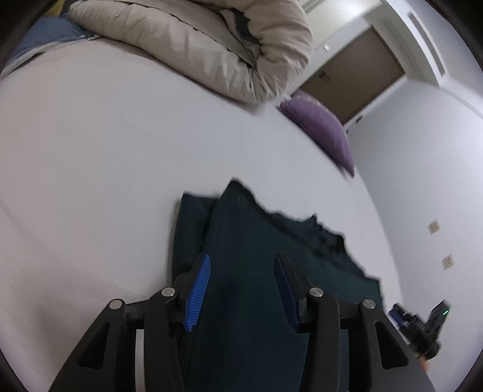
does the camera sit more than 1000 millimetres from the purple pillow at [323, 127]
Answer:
No.
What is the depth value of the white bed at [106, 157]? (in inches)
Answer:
The white bed at [106, 157] sits about 6.0 inches away.
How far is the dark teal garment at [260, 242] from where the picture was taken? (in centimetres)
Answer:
Roughly 20.8 centimetres.
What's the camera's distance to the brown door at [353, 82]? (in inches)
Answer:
Roughly 62.6 inches from the viewpoint.
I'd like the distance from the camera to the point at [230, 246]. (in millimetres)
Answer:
Estimated at 181 millimetres.
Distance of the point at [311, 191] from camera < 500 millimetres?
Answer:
Yes.
